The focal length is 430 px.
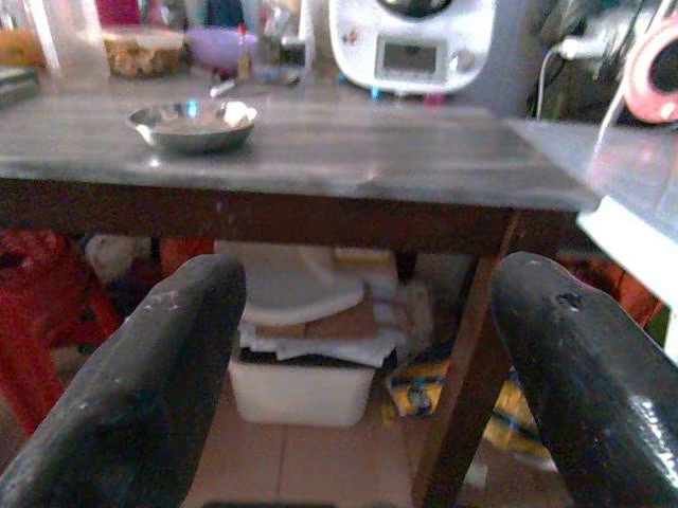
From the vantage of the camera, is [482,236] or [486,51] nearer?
[482,236]

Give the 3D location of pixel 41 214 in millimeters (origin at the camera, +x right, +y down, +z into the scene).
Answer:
(-313, -41, 444)

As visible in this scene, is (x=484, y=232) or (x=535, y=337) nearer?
(x=535, y=337)

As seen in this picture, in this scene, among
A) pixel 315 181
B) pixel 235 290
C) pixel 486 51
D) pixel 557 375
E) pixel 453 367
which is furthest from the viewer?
pixel 486 51

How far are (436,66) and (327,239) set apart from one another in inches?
17.17

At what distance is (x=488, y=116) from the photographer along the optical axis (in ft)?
2.231

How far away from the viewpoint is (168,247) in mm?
1032

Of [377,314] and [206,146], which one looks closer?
[206,146]

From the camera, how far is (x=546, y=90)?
0.907m

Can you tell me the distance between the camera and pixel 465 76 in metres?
0.724

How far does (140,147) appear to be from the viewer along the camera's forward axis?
0.445 meters

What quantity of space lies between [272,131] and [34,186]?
0.254 m

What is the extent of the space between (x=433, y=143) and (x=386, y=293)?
1.681 feet

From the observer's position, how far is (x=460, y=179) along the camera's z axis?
0.434 metres

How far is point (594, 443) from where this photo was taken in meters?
0.062

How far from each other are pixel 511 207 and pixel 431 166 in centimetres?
9.1

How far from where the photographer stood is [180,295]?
2.88 inches

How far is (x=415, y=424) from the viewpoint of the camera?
1.008 metres

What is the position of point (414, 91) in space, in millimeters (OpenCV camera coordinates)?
(121, -274, 726)

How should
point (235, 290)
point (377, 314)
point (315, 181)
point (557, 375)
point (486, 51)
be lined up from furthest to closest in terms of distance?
point (377, 314) > point (486, 51) > point (315, 181) > point (235, 290) > point (557, 375)

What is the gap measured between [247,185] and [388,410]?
79.1 cm

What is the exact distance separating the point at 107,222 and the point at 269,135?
0.202 m

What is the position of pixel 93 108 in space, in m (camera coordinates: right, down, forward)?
(-0.331, -0.193, 0.569)
